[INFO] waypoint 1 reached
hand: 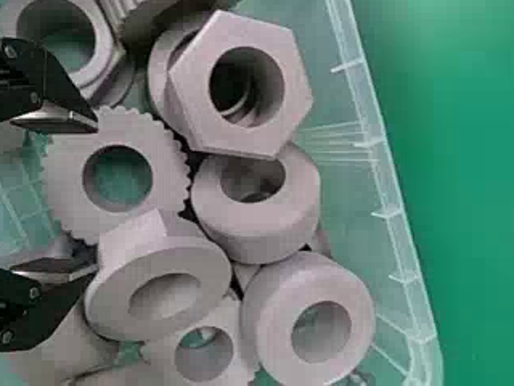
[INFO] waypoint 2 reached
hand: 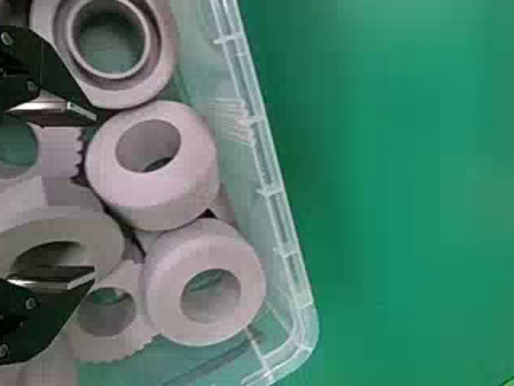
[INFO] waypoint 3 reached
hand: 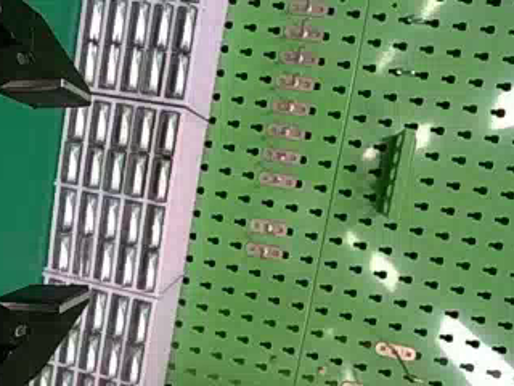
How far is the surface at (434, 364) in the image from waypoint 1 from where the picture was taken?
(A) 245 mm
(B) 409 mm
(A) 245 mm
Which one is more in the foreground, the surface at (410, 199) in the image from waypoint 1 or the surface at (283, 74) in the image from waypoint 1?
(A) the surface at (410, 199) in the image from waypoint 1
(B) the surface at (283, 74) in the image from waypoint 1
(B) the surface at (283, 74) in the image from waypoint 1
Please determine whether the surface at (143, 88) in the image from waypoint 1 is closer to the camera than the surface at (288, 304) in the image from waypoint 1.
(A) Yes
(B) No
(B) No
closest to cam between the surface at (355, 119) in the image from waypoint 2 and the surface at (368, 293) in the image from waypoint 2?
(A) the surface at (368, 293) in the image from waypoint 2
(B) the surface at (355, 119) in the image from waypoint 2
(B) the surface at (355, 119) in the image from waypoint 2
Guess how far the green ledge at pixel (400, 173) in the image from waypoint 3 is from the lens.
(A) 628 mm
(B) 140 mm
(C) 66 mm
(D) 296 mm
(A) 628 mm
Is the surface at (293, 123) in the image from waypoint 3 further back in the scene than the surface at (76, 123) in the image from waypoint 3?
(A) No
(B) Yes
(B) Yes
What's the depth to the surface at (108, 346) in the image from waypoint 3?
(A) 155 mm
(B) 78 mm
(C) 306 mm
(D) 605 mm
(D) 605 mm
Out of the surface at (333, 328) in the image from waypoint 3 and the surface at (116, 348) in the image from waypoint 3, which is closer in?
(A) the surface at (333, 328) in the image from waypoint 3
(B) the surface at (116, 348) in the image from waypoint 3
(B) the surface at (116, 348) in the image from waypoint 3
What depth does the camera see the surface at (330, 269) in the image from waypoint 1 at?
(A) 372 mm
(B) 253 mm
(B) 253 mm
